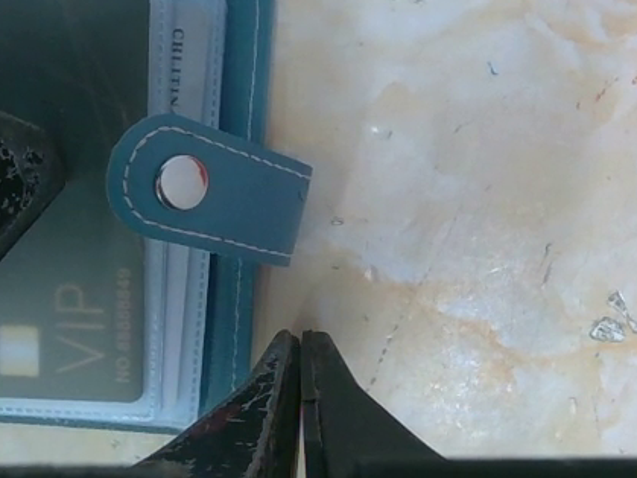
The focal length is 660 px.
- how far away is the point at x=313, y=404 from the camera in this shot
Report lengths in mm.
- It's 100 mm away.
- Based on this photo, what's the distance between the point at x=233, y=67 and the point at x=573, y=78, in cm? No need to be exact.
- Close to 7 cm.
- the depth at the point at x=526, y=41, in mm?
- Approximately 144 mm.
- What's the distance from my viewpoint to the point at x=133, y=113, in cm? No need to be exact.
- The camera is 13 cm from the point at x=133, y=113.
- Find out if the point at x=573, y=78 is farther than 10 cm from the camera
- Yes.
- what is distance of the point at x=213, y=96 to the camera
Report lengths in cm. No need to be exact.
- That's 14 cm.
